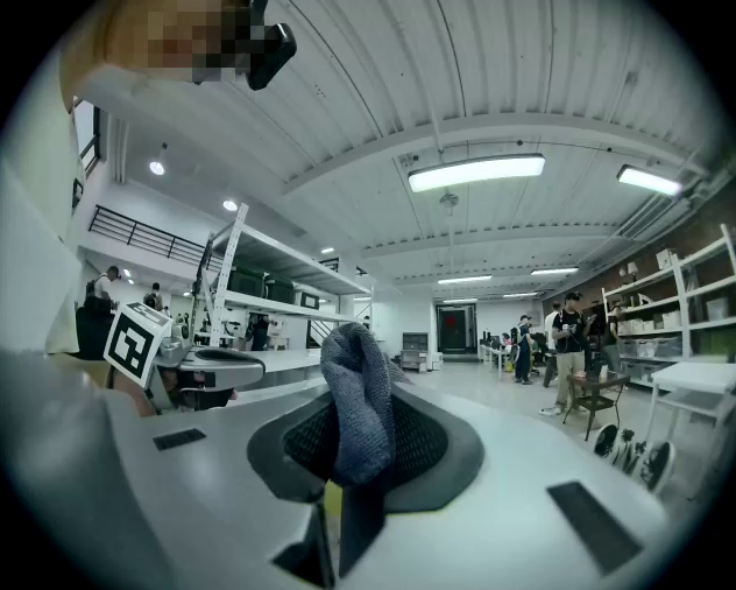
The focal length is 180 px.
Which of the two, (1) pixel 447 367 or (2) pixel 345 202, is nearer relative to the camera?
(2) pixel 345 202

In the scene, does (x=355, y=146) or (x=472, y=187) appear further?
(x=472, y=187)

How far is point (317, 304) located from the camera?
1733 mm

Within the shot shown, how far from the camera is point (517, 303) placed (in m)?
5.311

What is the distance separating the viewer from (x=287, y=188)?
174.7cm

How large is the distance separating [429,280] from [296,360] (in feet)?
14.170

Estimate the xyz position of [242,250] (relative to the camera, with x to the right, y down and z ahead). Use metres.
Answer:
(-1.004, -0.360, 1.217)

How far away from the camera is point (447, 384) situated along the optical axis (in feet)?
12.843

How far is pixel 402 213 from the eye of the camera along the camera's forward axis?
2.380m

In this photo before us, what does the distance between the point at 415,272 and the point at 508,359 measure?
4146 mm

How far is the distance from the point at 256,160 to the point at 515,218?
138.72 inches

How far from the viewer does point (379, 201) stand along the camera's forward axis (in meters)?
2.158

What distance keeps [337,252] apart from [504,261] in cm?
384.2

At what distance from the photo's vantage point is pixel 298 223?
230.5 cm

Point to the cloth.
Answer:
(361, 400)

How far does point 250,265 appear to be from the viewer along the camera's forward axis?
1.575 m

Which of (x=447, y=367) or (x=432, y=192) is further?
(x=447, y=367)

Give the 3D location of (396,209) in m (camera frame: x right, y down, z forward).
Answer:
(0.397, -1.194, 2.291)
